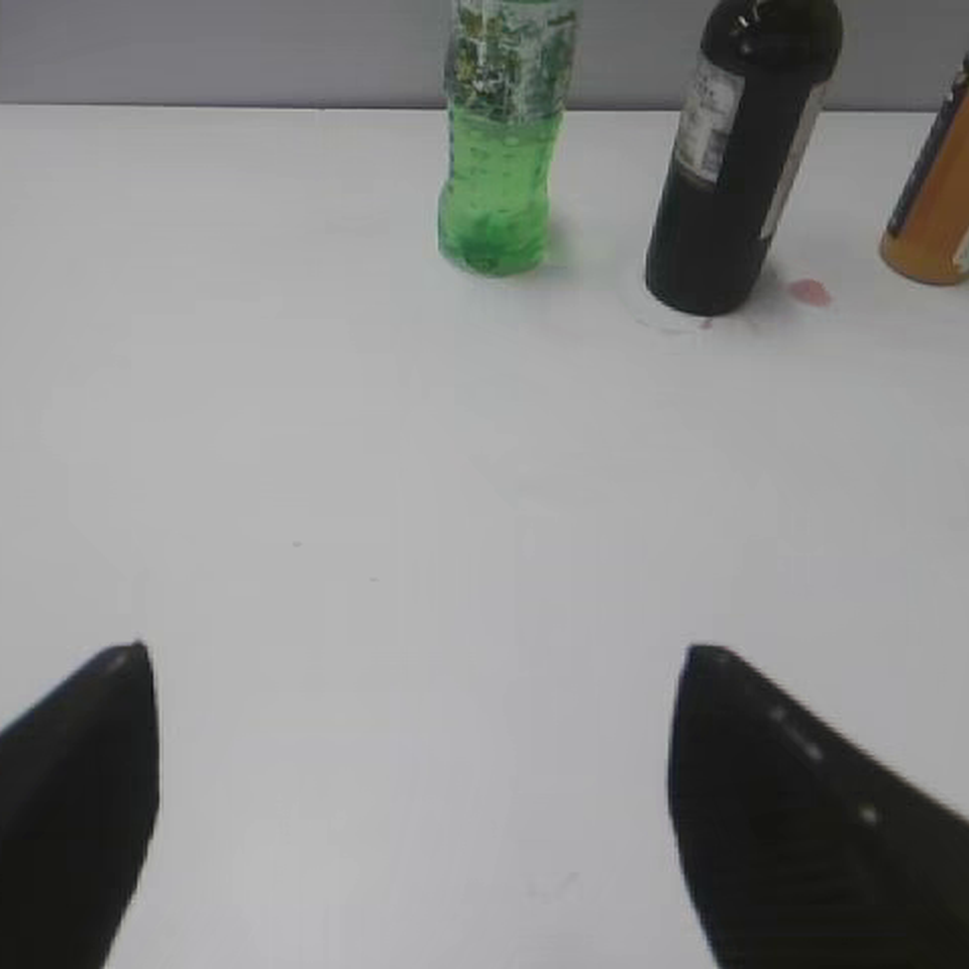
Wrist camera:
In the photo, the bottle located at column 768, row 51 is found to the right of the gripper.
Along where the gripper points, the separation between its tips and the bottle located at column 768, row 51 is 369 millimetres.
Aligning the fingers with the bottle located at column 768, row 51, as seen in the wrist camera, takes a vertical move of 85 millimetres up.
